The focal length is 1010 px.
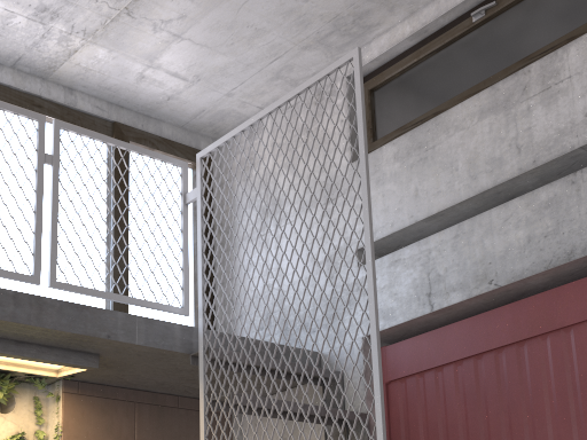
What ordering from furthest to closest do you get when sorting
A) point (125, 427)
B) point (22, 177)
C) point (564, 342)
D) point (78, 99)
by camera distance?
point (78, 99) > point (22, 177) > point (125, 427) > point (564, 342)

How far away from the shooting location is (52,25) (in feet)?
20.4

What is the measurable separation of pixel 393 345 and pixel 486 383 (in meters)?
0.74

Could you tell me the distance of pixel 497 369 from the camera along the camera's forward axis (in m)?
5.19

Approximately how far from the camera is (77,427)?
5797 millimetres

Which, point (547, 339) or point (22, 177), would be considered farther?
point (22, 177)

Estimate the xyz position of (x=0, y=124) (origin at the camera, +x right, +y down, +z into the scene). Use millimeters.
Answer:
(-1812, -576, 6448)

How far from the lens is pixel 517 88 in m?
5.42

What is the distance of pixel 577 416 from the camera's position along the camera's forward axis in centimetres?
474

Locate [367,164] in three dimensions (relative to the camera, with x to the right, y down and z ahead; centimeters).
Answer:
(34, -25, 468)

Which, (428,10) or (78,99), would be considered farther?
(78,99)

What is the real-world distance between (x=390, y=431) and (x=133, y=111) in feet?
9.67

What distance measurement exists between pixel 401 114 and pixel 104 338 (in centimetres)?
231

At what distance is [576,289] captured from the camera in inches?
193

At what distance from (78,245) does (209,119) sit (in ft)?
4.63

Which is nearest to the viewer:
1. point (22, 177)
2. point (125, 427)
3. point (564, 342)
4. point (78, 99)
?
point (564, 342)

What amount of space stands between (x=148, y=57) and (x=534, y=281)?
2908 millimetres

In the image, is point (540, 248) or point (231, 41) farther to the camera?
point (231, 41)

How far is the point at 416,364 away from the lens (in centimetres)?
562

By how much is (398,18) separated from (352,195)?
1.08m

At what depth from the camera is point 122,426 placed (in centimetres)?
599

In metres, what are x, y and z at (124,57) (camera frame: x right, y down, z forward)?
(-1.06, -1.00, 6.56)

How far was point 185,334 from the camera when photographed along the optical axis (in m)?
5.52
